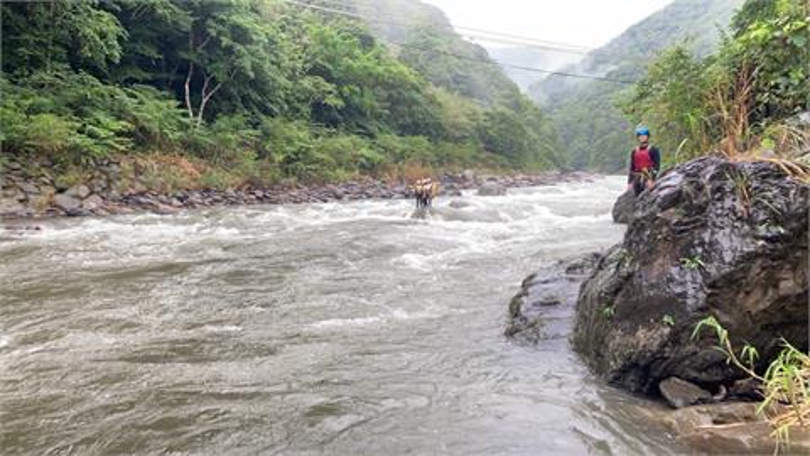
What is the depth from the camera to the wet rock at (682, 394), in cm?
399.2
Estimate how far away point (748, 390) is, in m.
3.934
